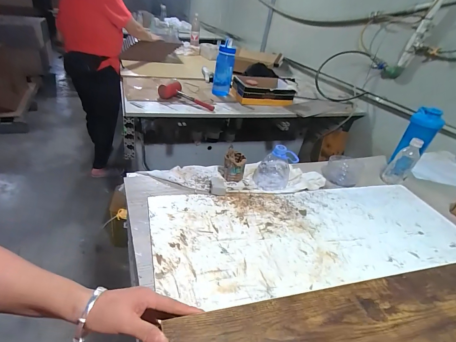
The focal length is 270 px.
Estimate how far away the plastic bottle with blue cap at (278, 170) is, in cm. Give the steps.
Opposite edges: (285, 146), (260, 189)
Physical size ≈ 14.6 cm
Size in the image = √((285 - 260)² + (189 - 146)²) = 50 px
Distance = focal length · physical size / size in the image = 270 · 14.6 / 50 = 78.8 cm
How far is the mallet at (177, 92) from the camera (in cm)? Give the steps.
Opposite edges: (158, 93), (214, 107)
Physical size ≈ 30.4 cm
Size in the image = √((214 - 158)² + (107 - 93)²) = 58 px
Distance = focal length · physical size / size in the image = 270 · 30.4 / 58 = 141.5 cm
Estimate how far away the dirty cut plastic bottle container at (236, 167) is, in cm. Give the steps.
Opposite edges: (233, 148), (227, 181)
Physical size ≈ 10.1 cm
Size in the image = √((233 - 227)² + (181 - 148)²) = 34 px
Distance = focal length · physical size / size in the image = 270 · 10.1 / 34 = 80.2 cm
